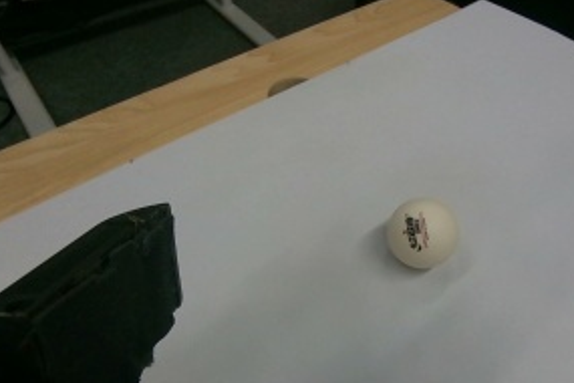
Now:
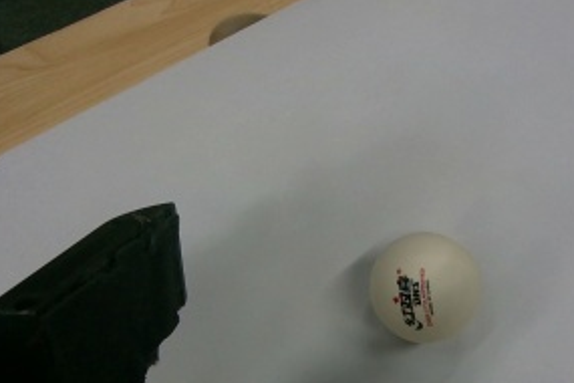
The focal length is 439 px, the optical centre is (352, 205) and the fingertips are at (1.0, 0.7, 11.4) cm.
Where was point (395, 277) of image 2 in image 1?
[404, 218]
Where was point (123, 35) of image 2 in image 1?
[207, 89]
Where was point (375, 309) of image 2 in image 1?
[390, 248]
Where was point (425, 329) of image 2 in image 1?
[423, 250]
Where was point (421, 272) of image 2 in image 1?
[420, 213]
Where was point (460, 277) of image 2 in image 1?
[447, 225]
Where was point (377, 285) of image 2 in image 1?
[392, 232]
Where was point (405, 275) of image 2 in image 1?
[410, 216]
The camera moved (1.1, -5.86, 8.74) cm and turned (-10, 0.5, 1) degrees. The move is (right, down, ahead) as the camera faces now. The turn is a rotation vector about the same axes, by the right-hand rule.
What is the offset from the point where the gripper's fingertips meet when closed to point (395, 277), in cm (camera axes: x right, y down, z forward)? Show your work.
Match in image 1: (404, 218)
Lens distortion: small
Corrected for the turn = (404, 218) rotated by (10, -0.5, -1) degrees = (400, 140)
Shift in y = 140 - 277 = -137 px
Pixels from centre = 140 - 205 = -65 px
Depth = (focal length * move down - pixels from centre * move ahead) / shift = (439 * (-5.86) - (-65) * 8.74) / (-137) = (-2572.54 - (-568.1)) / (-137) = -2004.44 / (-137) = 14.6 cm
Right of the camera = (x - centre x) * depth / focal length = (395 - 352) * 14.6 / 439 = 1.4 cm
Down from the camera = (y - centre y) * depth / focal length = (277 - 205) * 14.6 / 439 = 2.4 cm
From the fingertips = (right, down, depth) - fingertips = (1.4, 2.4, 14.6) - (1.0, 0.7, 11.4) = (0.4, 1.7, 3.2) cm
Between the fingers? no
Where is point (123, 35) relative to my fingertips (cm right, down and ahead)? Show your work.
Match in image 1: (207, 89)
Lens distortion: small
Corrected for the turn = (207, 89) rotated by (10, -0.5, -1) degrees = (190, 4)
Shift in x = 190 - 123 = 67 px
Pixels from centre = 190 - 352 = -162 px
Depth = (focal length * move right - pixels from centre * move ahead) / shift = (439 * 1.1 - (-162) * 8.74) / 67 = (482.9 - (-1415.88)) / 67 = 1898.78 / 67 = 28.3 cm
Right of the camera ≈ -14.9 cm
Down from the camera ≈ -11.2 cm
From the fingertips = (right, down, depth) - fingertips = (-14.9, -11.2, 28.3) - (1.0, 0.7, 11.4) = (-15.9, -11.9, 16.9) cm
Between the fingers? no
